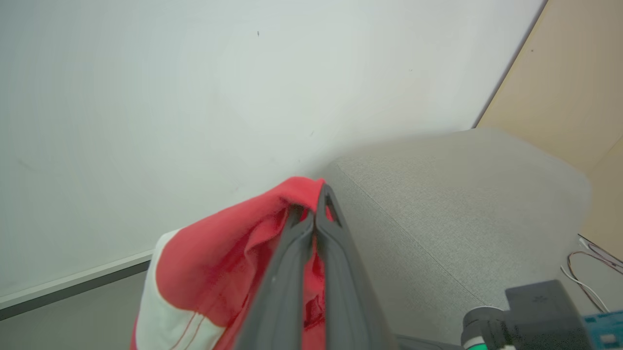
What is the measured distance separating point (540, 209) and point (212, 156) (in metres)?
0.813

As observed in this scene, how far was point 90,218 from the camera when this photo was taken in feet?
1.491

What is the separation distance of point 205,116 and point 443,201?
0.549 metres

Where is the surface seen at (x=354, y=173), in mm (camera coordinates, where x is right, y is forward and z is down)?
(111, 603, 11)

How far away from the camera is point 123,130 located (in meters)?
0.407

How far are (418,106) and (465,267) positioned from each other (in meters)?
0.660

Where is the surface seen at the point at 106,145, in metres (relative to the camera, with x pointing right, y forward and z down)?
(-0.358, 0.404, -0.042)

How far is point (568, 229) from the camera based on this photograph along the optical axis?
1.808 ft

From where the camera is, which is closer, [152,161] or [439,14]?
[152,161]

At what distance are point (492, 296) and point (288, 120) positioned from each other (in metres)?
0.550

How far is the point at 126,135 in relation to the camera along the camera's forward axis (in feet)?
1.359

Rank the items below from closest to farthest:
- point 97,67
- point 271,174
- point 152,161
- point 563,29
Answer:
point 97,67, point 152,161, point 271,174, point 563,29

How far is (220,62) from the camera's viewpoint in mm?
439

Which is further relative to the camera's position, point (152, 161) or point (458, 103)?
point (458, 103)

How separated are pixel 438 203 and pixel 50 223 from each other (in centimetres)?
77.9

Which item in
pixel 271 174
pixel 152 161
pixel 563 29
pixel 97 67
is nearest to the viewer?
pixel 97 67

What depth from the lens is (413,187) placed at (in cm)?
56.4

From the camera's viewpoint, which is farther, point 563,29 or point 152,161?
point 563,29

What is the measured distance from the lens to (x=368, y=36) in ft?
1.983

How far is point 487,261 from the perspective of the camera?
1.411 ft

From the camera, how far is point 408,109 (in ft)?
2.907

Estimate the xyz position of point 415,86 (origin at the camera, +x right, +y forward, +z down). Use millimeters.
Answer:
(372, 831, -293)

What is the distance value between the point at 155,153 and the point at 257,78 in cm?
25.4
